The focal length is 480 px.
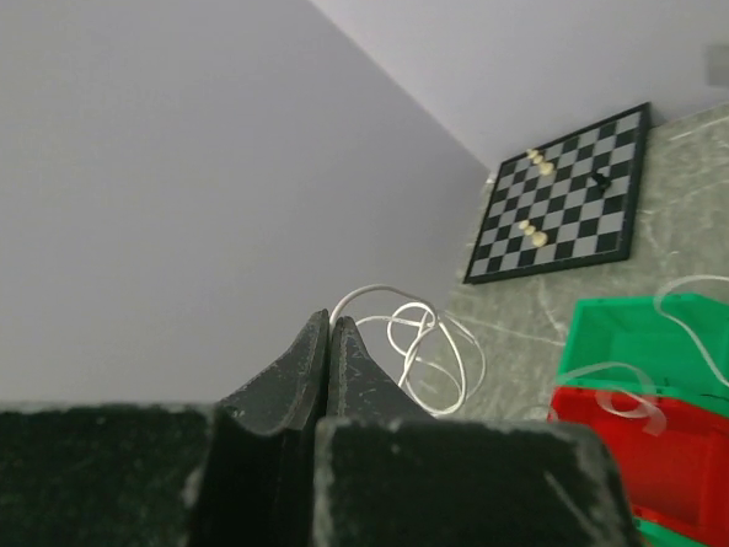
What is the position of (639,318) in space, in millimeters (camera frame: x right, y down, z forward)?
(343, 57, 602)

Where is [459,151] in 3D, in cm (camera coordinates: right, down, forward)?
(20.9, -26.9, 106.6)

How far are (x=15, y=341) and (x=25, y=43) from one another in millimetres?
389

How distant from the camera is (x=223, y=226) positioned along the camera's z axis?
0.744 metres

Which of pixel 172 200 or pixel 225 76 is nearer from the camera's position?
pixel 172 200

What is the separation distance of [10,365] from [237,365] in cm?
28.8

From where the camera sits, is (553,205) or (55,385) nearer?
(55,385)

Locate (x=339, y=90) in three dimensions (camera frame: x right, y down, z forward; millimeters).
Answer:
(-46, -345, 901)

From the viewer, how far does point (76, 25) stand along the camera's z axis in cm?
65.5

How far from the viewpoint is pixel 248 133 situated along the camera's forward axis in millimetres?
786

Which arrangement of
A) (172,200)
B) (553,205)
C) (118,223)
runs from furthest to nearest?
(553,205), (172,200), (118,223)

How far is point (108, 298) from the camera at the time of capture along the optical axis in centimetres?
64.1

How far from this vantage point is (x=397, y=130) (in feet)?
3.187

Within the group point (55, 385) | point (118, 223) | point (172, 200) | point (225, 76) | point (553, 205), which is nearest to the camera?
point (55, 385)

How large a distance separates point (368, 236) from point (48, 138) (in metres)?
0.520

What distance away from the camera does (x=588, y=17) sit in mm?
740

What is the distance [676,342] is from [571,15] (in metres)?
0.513

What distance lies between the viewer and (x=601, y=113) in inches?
34.51

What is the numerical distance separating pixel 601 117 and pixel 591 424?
568mm

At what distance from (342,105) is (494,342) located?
20.21 inches

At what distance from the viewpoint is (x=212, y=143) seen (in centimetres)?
74.8

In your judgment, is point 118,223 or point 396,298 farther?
point 396,298

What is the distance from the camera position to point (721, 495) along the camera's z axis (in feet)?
1.495
